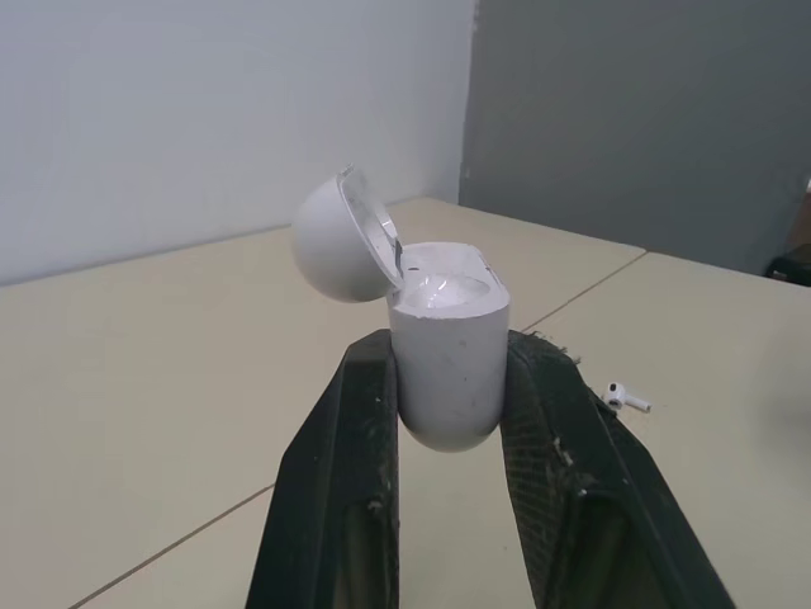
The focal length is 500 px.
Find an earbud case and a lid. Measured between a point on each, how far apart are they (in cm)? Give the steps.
Earbud case: pixel (447, 350), depth ≈ 7.6 cm
Lid: pixel (336, 236), depth ≈ 7.5 cm
Offset across the image ≈ 2.4 cm
Depth offset = 7.6 - 7.5 = 0.1 cm
Straight-line distance = √(offset across the image² + depth offset²) = √(2.4² + 0.1²) = 2.4 cm
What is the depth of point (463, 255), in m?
0.089
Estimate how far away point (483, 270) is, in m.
0.085
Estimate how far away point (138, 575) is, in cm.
21.3
